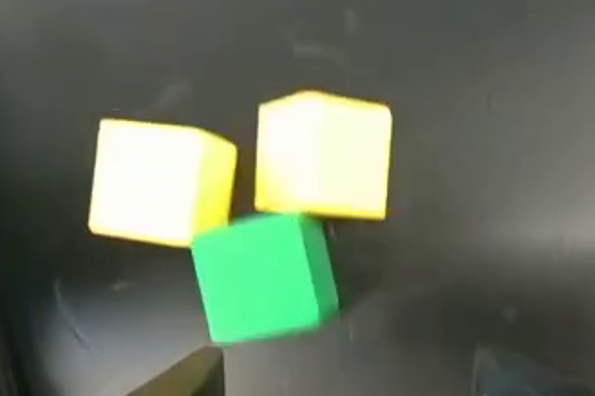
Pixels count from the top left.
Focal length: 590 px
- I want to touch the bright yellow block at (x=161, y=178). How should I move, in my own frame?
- left: 1.8 inches, up: 1.0 inches and forward: 2.2 inches
